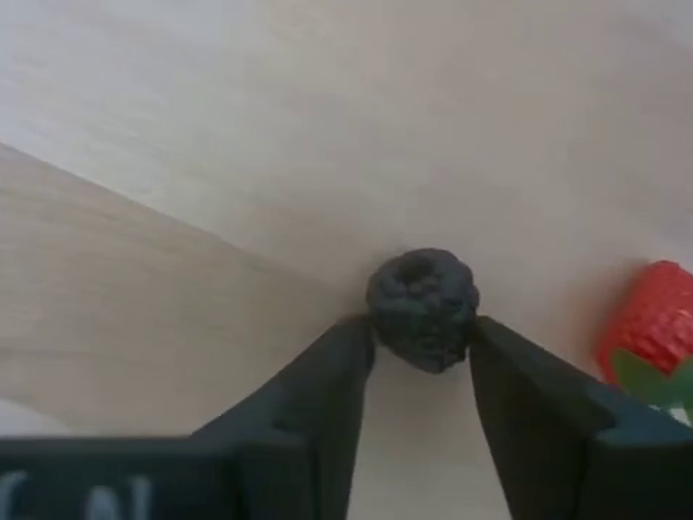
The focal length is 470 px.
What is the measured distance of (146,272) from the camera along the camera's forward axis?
3.78 inches

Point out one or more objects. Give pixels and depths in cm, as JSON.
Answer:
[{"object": "black berry", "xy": [423, 306], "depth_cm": 9.2}, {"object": "red strawberry", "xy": [679, 331], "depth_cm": 8.9}]

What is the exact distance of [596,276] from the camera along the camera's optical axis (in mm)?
107

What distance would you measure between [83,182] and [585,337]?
0.115m

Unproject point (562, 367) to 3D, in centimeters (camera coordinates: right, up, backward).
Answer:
(3.5, -1.7, -7.2)

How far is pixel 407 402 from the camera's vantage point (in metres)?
0.106

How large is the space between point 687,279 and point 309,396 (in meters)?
0.088

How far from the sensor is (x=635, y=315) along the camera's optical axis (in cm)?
9.6

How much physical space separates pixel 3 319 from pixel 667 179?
0.148 metres

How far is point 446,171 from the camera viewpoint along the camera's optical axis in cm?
10.1

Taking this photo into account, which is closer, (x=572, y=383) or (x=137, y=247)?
(x=572, y=383)

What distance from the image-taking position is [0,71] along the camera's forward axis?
92mm

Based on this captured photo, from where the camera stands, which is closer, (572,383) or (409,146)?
(572,383)

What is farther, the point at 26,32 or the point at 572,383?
the point at 26,32

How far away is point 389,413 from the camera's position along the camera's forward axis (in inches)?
4.16

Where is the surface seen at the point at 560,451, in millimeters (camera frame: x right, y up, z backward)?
(31, -28, -66)

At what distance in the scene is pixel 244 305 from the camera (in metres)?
0.098
